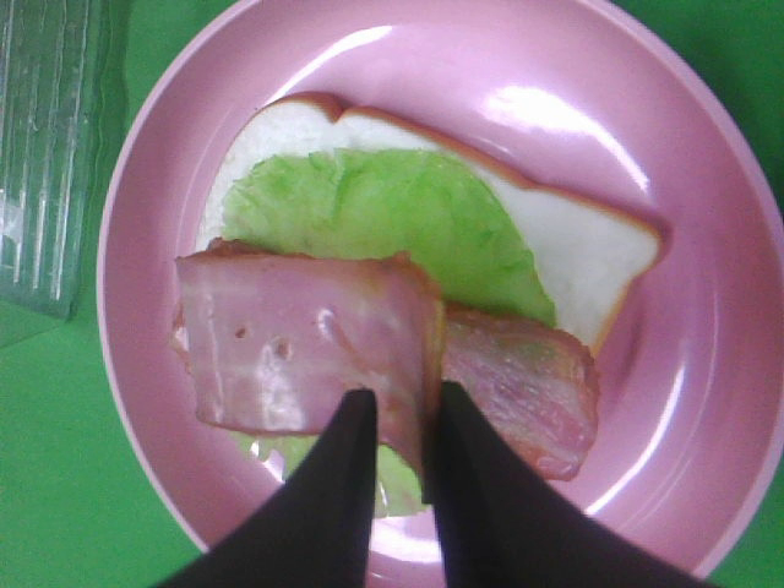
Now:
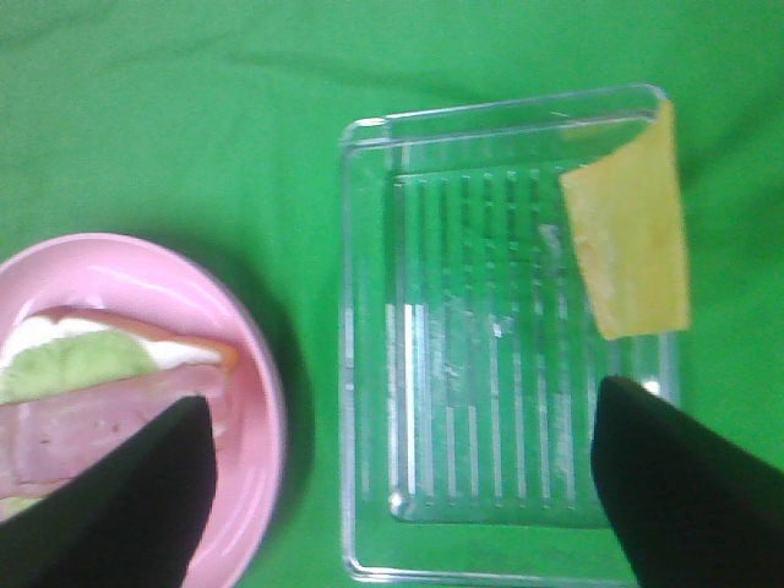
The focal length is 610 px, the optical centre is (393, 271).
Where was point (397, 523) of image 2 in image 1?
out of view
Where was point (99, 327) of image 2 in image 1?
[416, 143]
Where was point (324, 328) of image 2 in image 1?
out of view
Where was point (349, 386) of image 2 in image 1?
out of view
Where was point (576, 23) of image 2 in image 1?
out of view
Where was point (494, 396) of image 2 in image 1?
out of view
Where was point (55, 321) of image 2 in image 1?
[334, 116]
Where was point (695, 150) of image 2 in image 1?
out of view
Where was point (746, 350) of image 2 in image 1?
out of view
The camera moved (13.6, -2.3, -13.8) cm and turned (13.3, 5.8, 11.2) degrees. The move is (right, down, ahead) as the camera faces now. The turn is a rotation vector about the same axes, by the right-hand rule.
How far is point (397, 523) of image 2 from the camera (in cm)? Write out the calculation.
Match in image 1: out of view, so can't triangulate
Depth by eye ≈ 30.2 cm
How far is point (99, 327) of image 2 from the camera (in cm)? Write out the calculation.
Match in image 1: (416, 143)
Lens distortion: small
Corrected for the turn = (416, 143) rotated by (-13.3, -5.8, -11.2) degrees = (343, 290)
Shift in x = 343 − 99 = 244 px
Pixels from centre = 343 − 393 = -50 px
Depth = (focal length × move right − pixels from centre × move ahead) / shift = (610 × 13.6 − (-50) × (-13.8)) / 244 = (8296 − 690) / 244 = 7606 / 244 = 31.2 cm
